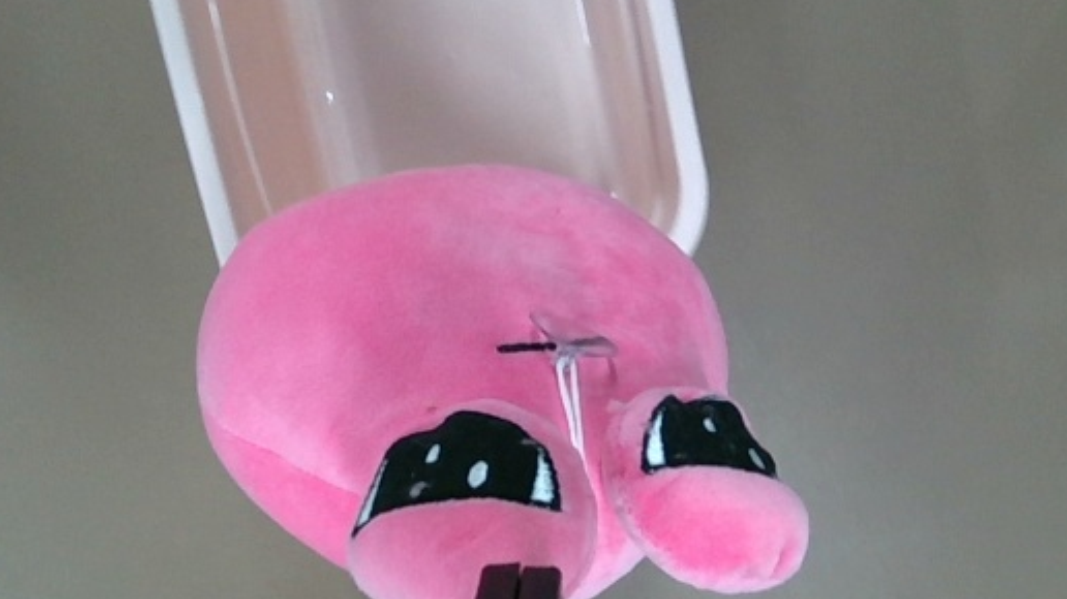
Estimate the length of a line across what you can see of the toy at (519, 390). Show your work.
Physical span ≈ 14.4 cm
Endpoints: (211, 441), (727, 357)
Span in pixels = √((727 − 211)² + (441 − 357)²) = 523 px
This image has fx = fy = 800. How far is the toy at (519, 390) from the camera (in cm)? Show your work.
Depth = focal length × physical span / span in pixels = 800 × 14.4 / 523 = 22.0 cm
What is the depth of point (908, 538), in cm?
54.4
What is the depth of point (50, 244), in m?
0.518
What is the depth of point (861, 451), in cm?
53.8
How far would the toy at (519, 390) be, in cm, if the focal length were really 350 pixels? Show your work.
Depth = focal length × physical span / span in pixels = 350 × 14.4 / 523 = 9.6 cm
